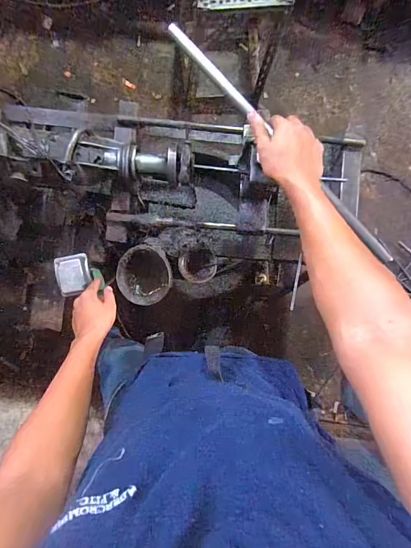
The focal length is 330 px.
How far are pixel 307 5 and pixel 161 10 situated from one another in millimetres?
578

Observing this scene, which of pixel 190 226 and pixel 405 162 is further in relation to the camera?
pixel 405 162

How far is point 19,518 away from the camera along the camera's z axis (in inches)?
12.38

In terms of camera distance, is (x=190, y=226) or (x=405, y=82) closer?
(x=190, y=226)

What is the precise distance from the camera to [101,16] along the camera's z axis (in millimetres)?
1344

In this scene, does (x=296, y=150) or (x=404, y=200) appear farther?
(x=404, y=200)

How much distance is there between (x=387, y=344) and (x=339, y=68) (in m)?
1.477

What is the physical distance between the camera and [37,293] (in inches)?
45.37

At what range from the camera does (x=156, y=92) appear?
4.460ft

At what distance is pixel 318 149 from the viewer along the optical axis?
0.475 metres

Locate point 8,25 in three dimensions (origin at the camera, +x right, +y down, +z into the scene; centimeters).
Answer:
(-77.3, -97.6, 129.0)

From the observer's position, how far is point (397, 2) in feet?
4.095

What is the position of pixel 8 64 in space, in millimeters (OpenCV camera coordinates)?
(-749, -798, 1249)

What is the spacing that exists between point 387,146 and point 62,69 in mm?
1425

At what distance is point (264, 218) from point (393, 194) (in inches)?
37.42

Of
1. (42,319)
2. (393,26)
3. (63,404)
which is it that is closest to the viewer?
(63,404)

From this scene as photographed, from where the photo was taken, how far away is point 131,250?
2.275 ft

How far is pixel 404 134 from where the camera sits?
1.445m

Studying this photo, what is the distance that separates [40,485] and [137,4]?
164.1 cm

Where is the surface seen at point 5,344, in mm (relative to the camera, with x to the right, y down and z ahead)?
(-782, 276, 1298)

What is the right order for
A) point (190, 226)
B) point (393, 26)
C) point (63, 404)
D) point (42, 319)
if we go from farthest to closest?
1. point (393, 26)
2. point (42, 319)
3. point (190, 226)
4. point (63, 404)

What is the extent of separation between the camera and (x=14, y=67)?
126.3 centimetres

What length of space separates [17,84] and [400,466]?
63.00 inches
